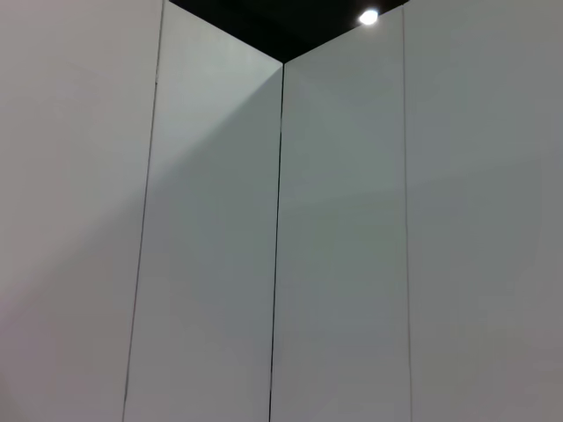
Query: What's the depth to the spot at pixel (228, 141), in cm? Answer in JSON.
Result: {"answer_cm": 132.5}
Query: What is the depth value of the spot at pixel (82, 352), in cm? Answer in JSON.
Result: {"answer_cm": 100.2}
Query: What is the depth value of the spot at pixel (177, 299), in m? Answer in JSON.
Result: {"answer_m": 1.162}
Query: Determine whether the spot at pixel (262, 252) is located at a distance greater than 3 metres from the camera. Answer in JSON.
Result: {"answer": false}
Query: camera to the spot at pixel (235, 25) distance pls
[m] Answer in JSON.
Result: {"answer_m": 3.428}
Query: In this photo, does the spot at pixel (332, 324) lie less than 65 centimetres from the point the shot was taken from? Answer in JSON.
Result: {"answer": false}
